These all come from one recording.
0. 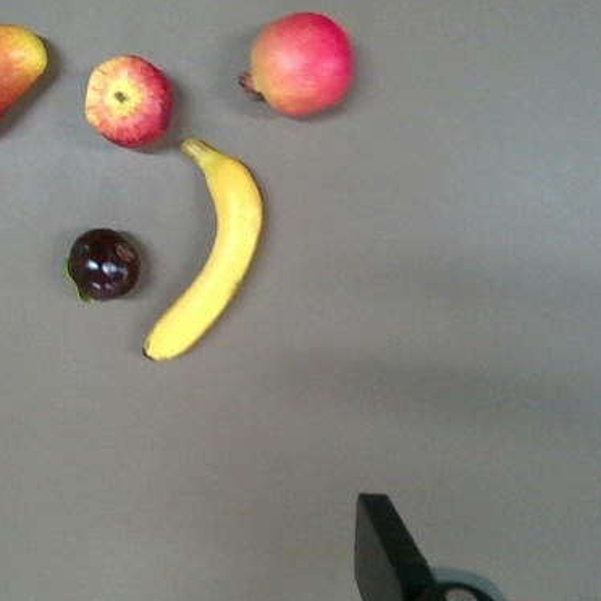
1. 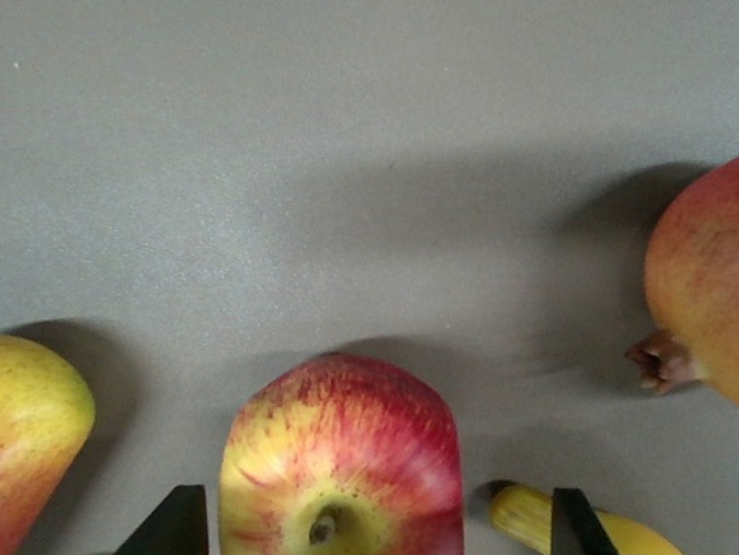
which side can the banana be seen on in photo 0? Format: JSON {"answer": "left"}
